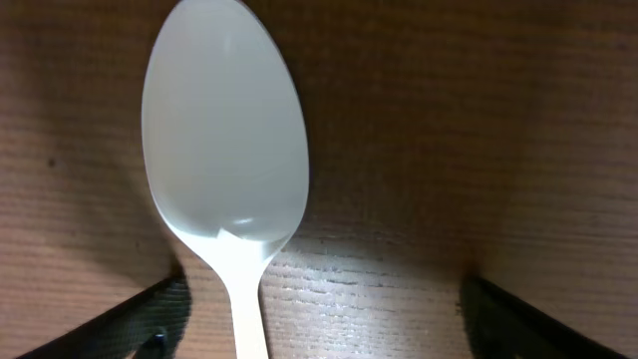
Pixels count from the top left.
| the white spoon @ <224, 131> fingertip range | 5.4 cm |
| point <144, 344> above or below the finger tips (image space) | below |
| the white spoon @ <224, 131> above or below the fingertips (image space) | above |
